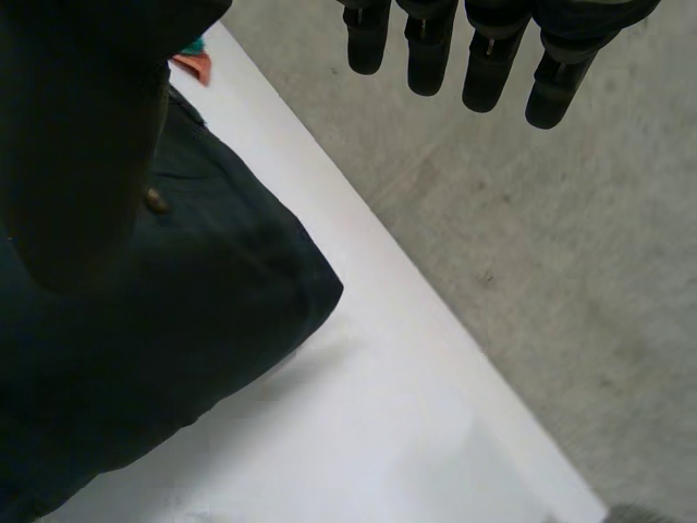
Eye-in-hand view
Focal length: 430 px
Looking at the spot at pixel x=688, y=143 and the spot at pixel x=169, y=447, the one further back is the spot at pixel x=688, y=143.
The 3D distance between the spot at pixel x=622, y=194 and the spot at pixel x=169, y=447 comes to 0.584 m.
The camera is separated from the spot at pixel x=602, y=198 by 0.557 m.
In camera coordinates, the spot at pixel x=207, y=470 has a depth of 0.209 m.
